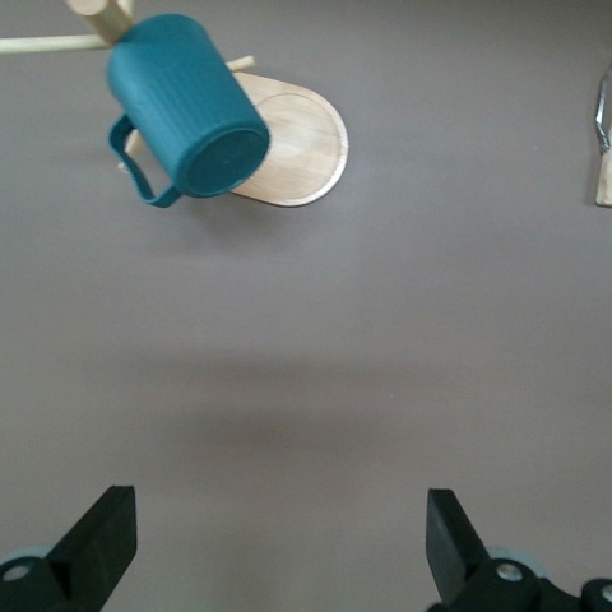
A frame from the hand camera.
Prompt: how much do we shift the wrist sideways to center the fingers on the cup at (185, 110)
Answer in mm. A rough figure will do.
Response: left 72

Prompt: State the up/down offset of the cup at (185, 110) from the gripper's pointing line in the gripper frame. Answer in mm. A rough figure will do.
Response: up 176

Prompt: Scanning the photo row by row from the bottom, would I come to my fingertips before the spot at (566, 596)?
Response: no

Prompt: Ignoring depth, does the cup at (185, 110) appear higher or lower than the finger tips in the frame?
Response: higher

